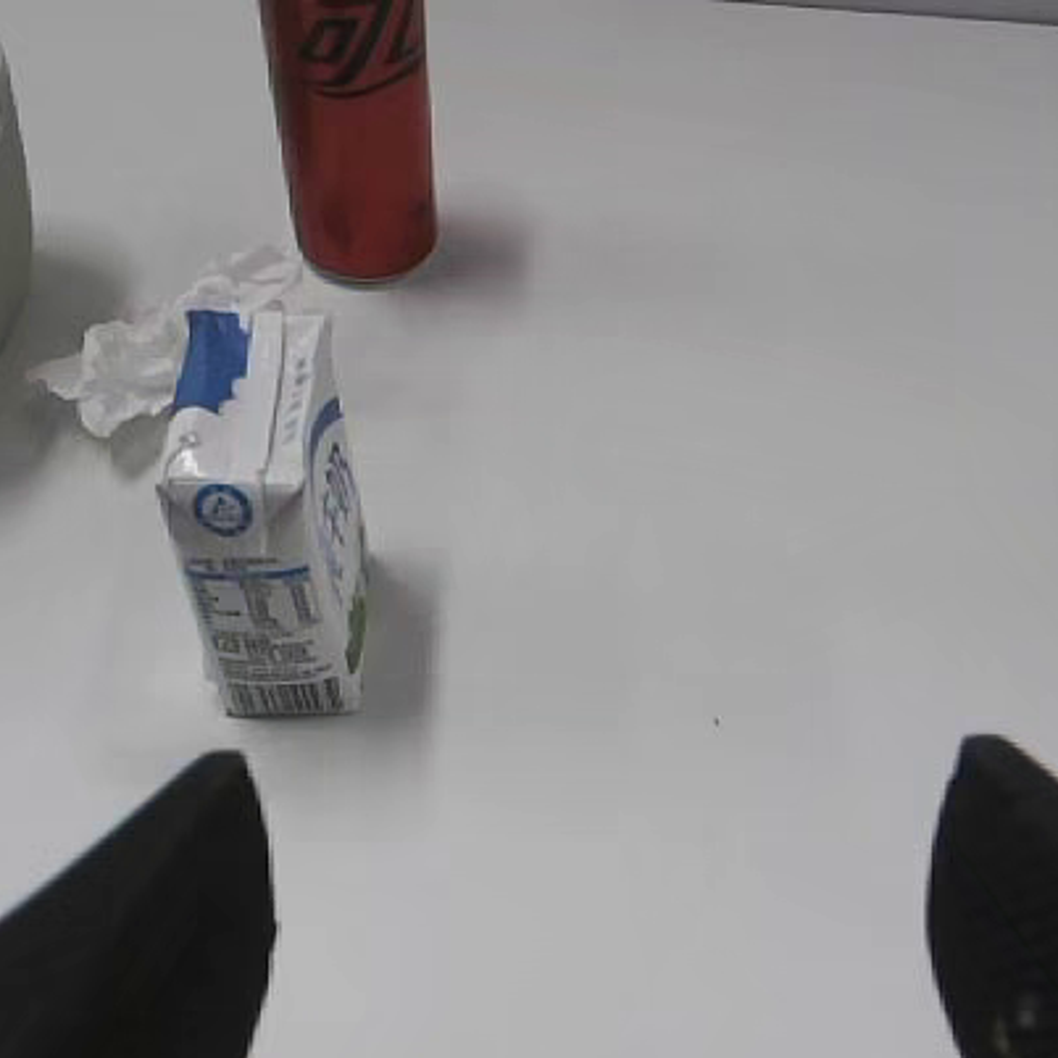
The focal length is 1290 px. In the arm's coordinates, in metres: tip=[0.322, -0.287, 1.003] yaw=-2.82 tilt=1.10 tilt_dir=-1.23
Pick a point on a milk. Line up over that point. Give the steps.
Milk: at (267, 511)
Spot straight below the gripper: below the image
Error right in the image ≈ -0.082 m
Error up in the image ≈ 0.151 m
Image right, in the arm's axes = (cos(yaw), sin(yaw)) = (cos(-2.82), sin(-2.82)) = (-0.949, -0.316)
Image up, in the arm's axes = (-sin(yaw), cos(yaw)) = (0.316, -0.949)
Move = error right × image right + error up × image up = -0.082 × (-0.949, -0.316) + 0.151 × (0.316, -0.949) = (0.126, -0.117) m
Goal = tip + move = (0.322, -0.287) + (0.126, -0.117) = (0.448, -0.404) m
Length of the move = √(0.126² + (-0.117)²) = 0.172 m
Lined up before moving (within 0.02 m)? 0.172 ≥ 0.02, so no
